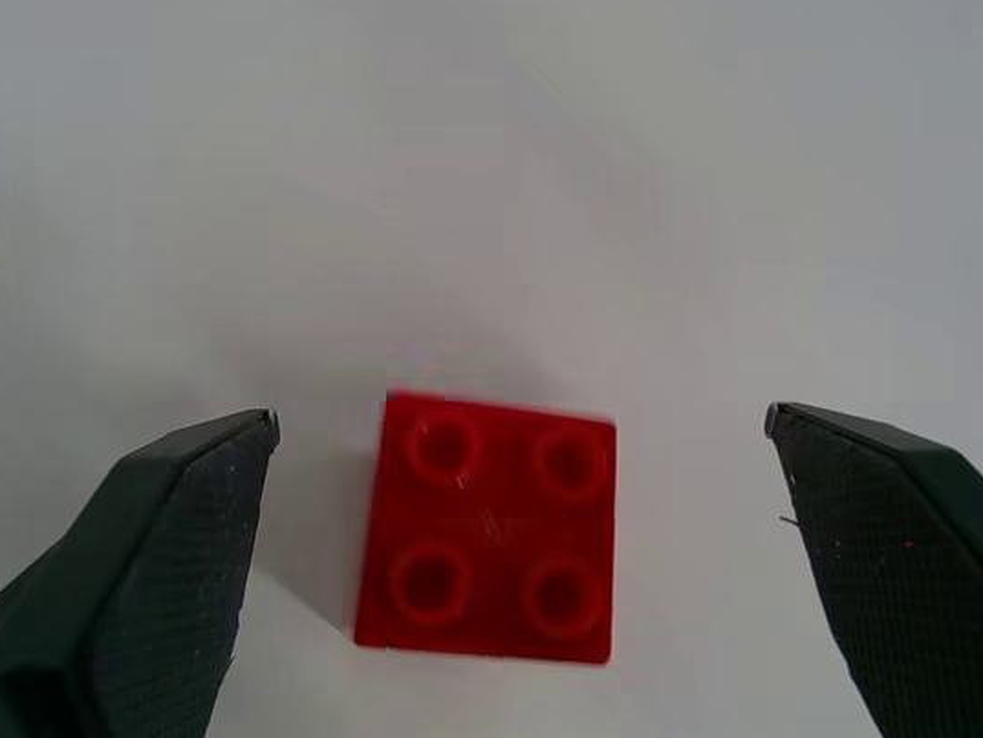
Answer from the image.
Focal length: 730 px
The breadth of the red cube is about 33 mm.
From where the picture was taken, the red cube is about 95 mm away.
